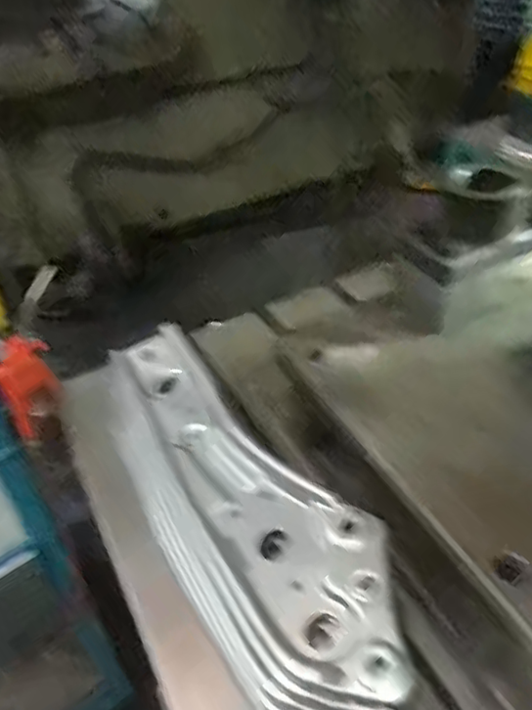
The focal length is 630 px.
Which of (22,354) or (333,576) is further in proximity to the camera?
(22,354)

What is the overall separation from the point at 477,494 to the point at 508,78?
3.882 ft

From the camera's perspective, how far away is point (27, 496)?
85.6cm

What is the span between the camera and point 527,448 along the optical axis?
48.2 cm

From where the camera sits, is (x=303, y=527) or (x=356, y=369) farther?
(x=356, y=369)

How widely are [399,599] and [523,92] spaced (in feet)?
4.10

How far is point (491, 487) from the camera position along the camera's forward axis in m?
0.48

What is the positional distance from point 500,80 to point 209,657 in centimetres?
129.0

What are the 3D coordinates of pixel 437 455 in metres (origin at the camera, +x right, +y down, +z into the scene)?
(0.134, 0.078, 0.491)

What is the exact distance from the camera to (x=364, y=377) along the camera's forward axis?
21.24 inches

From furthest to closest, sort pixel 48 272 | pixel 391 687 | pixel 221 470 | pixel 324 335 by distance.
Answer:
pixel 48 272 → pixel 324 335 → pixel 221 470 → pixel 391 687

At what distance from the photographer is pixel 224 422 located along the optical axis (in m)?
0.58

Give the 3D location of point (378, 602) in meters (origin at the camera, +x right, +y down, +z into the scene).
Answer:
(0.076, 0.167, 0.421)

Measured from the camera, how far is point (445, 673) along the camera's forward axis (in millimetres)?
462

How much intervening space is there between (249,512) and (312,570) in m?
0.07

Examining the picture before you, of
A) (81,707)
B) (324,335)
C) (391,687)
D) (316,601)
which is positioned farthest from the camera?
(81,707)

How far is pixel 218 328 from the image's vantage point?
842 mm

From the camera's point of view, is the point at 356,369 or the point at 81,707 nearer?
the point at 356,369

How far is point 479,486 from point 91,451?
43.9cm

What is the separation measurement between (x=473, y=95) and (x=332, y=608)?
4.182 feet

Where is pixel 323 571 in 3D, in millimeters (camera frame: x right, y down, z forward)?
(41, 155, 447)

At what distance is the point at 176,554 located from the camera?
50.7 centimetres

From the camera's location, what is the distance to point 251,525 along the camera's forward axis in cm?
49.0
